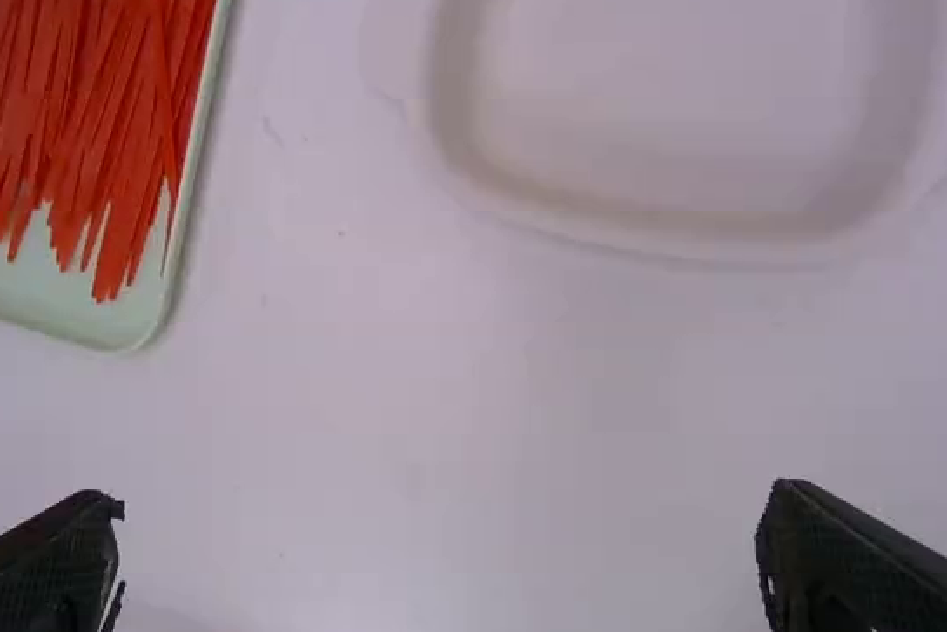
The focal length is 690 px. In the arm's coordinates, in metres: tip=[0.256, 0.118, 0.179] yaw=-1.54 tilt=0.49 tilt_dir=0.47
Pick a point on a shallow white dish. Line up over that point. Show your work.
Shallow white dish: at (657, 53)
Going straight down, the gripper lands at: (551, 346)
Error right in the image ≈ 0.047 m
Error up in the image ≈ 0.127 m
Image right, in the arm's axes = (cos(yaw), sin(yaw)) = (cos(-1.54), sin(-1.54)) = (0.031, -1.000)
Image up, in the arm's axes = (-sin(yaw), cos(yaw)) = (1.000, 0.031)
Move = error right × image right + error up × image up = 0.047 × (0.031, -1.000) + 0.127 × (1.000, 0.031) = (0.128, -0.043) m
Goal = tip + move = (0.256, 0.118) + (0.128, -0.043) = (0.384, 0.075) m
Length of the move = √(0.128² + (-0.043)²) = 0.135 m
Already lined up (within 0.02 m)? 0.135 ≥ 0.02, so no
